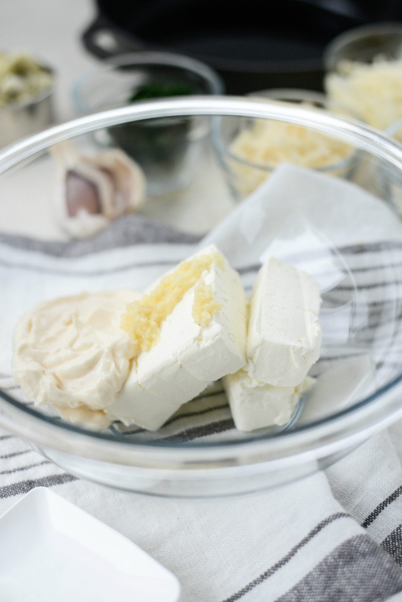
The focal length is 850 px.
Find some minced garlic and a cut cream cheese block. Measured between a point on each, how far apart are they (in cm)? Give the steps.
Minced garlic: at (169, 298), depth ~ 39.2 cm
Cut cream cheese block: at (187, 348), depth ~ 37.0 cm
Gap across the image ~ 2.3 cm
Depth gap = 39.2 - 37.0 = 2.2 cm
Distance = sqrt(gap across the image**2 + depth gap**2) = sqrt(2.3**2 + 2.2**2) = 3.2 cm
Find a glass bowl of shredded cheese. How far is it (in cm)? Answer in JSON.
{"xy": [278, 144], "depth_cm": 51.4}
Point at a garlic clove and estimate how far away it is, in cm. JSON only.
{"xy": [95, 187], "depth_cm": 53.7}
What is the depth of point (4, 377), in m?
0.39
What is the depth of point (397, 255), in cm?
44.1
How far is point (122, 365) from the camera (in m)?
0.38
